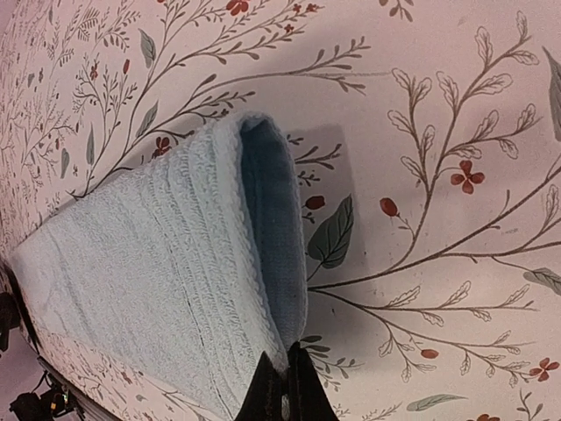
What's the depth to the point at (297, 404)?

6.2 cm

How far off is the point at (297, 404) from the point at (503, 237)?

9.4 cm

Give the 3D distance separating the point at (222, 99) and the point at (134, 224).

9.2 cm

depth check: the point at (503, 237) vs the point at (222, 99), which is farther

the point at (222, 99)

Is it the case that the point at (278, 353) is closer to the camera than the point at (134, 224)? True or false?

true

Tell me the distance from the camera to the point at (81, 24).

18.4 cm

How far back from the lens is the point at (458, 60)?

8.7 cm

